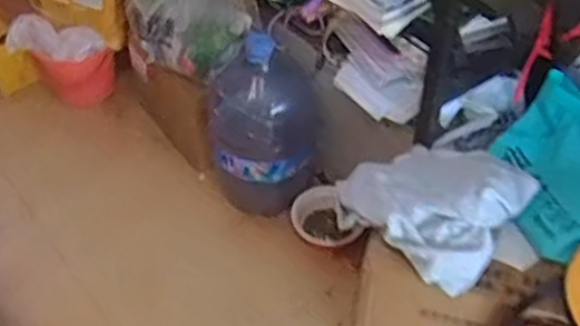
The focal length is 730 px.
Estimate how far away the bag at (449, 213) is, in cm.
131.4
